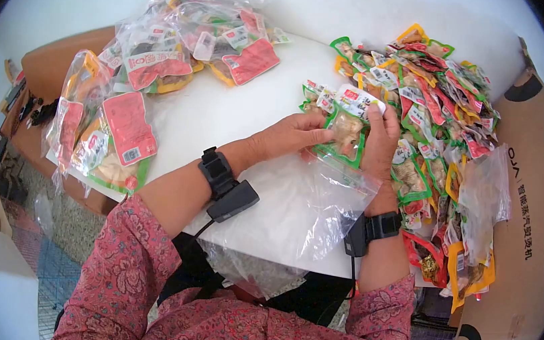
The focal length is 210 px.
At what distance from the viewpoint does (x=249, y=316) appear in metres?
0.279

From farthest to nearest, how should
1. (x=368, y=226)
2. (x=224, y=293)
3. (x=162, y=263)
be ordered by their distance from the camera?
(x=224, y=293) > (x=368, y=226) > (x=162, y=263)

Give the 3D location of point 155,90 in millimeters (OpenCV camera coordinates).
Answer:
(-227, -160, 336)

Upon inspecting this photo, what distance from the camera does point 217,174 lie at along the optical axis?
262 millimetres

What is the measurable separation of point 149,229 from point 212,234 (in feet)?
0.296

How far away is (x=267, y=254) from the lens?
279 mm

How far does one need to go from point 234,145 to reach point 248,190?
6.5cm

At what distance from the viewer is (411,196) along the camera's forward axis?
0.301 m

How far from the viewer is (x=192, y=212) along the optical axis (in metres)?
0.251

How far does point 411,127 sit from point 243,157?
35.2 cm

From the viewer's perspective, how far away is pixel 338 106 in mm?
295

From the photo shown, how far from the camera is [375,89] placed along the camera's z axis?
381 mm

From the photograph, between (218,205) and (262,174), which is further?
(262,174)

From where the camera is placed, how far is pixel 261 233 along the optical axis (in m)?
0.289

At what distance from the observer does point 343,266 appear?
282 mm

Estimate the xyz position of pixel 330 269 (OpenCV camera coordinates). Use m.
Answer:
(0.091, 0.152, 0.280)

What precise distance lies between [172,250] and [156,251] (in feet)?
0.090

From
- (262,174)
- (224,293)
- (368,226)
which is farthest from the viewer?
(224,293)

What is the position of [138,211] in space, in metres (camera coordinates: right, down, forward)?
(-0.164, 0.049, 0.211)

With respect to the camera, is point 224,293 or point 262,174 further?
point 224,293

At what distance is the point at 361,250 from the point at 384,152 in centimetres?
14.7

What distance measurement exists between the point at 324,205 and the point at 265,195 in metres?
0.089
